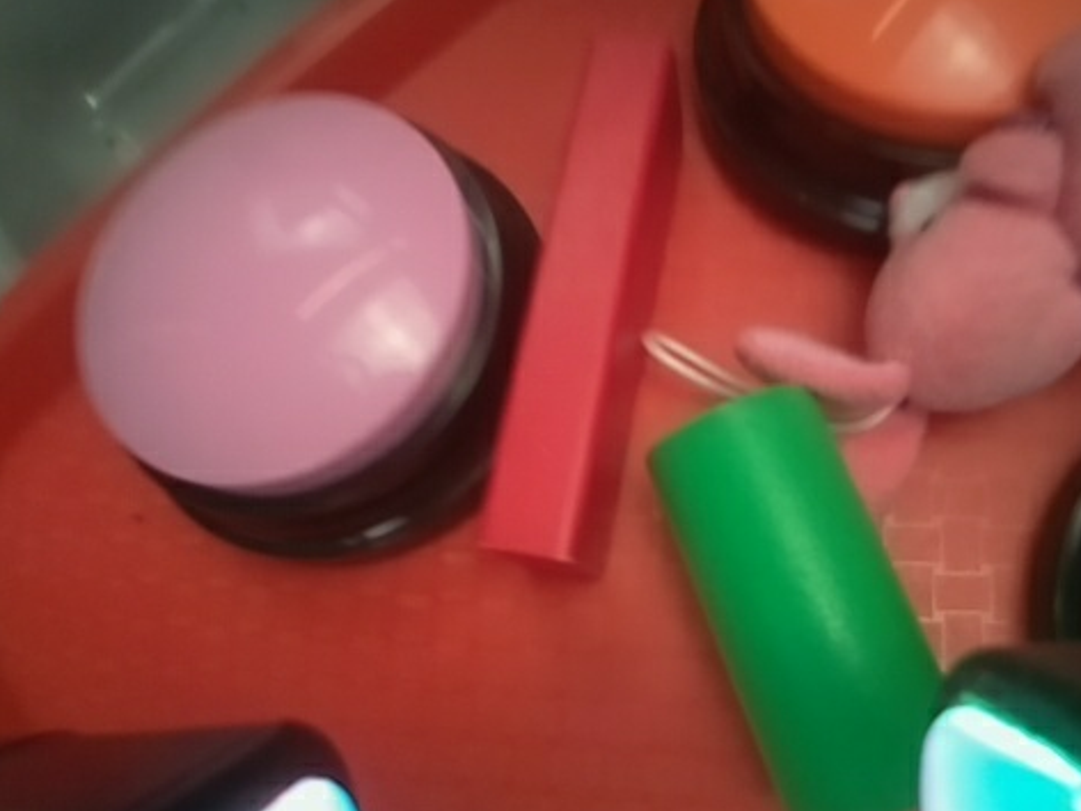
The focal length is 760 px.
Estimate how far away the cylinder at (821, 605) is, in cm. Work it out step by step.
Actual size ≈ 2.7 cm
Edge pixels: (720, 646), (894, 576)
Apparent size = √((894 - 720)² + (646 - 576)²) = 188 px
Distance from the camera = focal length · actual size / apparent size = 760 · 2.7 / 188 = 10.9 cm
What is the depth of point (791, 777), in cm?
10.2
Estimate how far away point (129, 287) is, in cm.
11.8
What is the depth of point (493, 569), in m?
0.137
